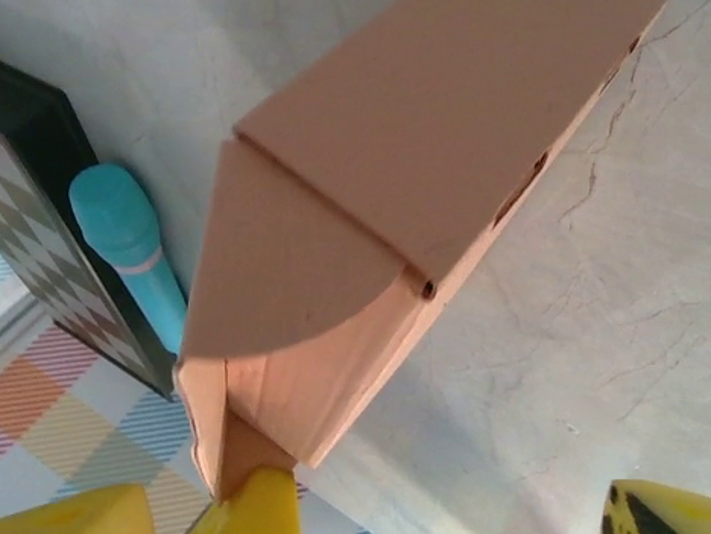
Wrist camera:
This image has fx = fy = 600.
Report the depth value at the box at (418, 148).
9.9 cm
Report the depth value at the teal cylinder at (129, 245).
37.3 cm
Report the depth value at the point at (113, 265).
39.6 cm
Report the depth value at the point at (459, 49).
11.3 cm
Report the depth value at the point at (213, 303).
8.4 cm
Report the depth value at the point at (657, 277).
19.9 cm
